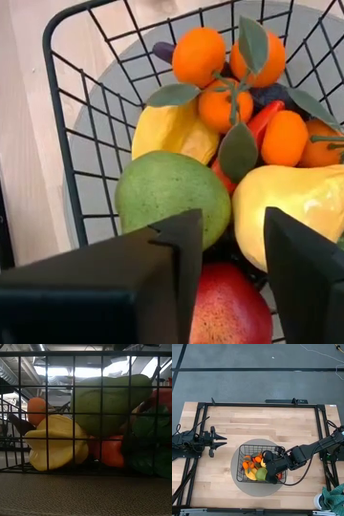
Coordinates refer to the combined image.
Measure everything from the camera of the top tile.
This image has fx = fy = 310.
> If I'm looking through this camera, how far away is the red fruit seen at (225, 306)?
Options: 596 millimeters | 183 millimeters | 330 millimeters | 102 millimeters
183 millimeters
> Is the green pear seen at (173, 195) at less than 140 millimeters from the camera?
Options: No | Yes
No
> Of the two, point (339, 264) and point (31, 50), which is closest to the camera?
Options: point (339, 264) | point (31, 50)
point (339, 264)
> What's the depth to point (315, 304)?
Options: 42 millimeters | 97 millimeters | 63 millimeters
63 millimeters
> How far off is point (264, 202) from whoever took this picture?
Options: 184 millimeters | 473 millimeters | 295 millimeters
184 millimeters
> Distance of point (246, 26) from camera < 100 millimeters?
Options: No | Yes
No
